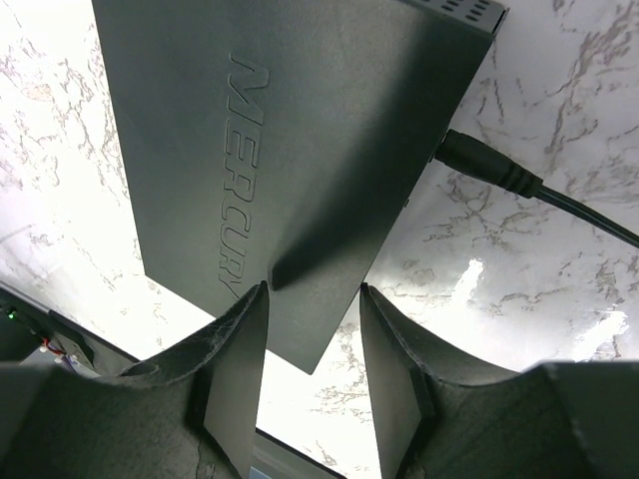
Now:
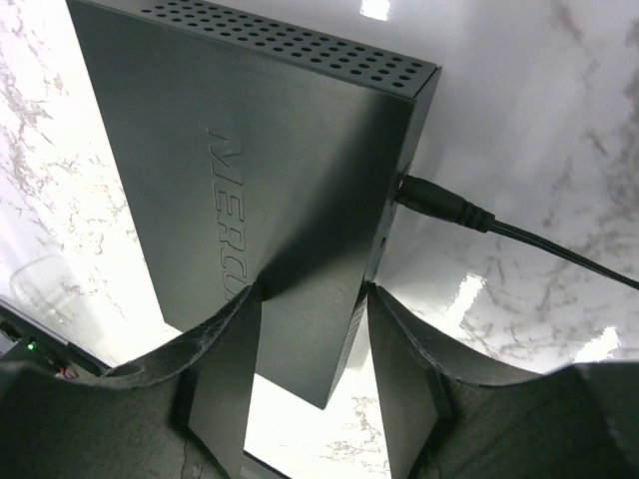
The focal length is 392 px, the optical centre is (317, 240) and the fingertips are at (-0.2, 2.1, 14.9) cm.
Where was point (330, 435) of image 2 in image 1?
[318, 381]
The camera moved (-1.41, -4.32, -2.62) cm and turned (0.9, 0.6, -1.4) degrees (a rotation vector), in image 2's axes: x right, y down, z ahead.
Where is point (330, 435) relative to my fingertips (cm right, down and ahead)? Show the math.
In image 1: (318, 381)
Lens distortion: small
Without the rotation = (318, 381) rotated by (-0.9, -0.6, 1.4) degrees = (310, 388)
Parallax in y = 388 - 435 = -47 px
Pixels from centre = 388 - 240 = 148 px
Depth = (focal length × move down - pixels from centre × move ahead) / parallax = (392 × (-4.32) - 148 × (-2.62)) / (-47) = (-1693.44 - (-387.76)) / (-47) = -1305.68 / (-47) = 27.8 cm
Right of the camera = (x - centre x) × depth / focal length = (330 - 317) × 27.8 / 392 = 0.9 cm
Down from the camera = (y - centre y) × depth / focal length = (435 - 240) × 27.8 / 392 = 13.8 cm
From the fingertips = (right, down, depth) - fingertips = (0.9, 13.8, 27.8) - (-0.2, 2.1, 14.9) = (1.1, 11.7, 12.9) cm
Between the fingers? no
